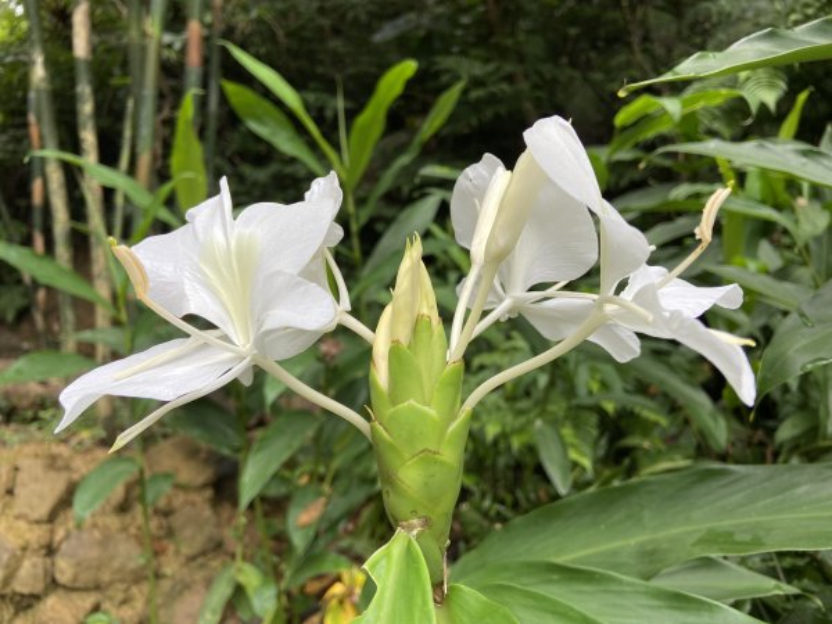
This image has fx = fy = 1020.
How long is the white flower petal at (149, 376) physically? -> 5.6 centimetres
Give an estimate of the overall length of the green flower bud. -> 10.3 centimetres
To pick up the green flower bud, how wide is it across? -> 2.9 centimetres
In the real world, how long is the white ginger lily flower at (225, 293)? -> 11.1 centimetres
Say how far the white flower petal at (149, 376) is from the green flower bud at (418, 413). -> 8.2 centimetres
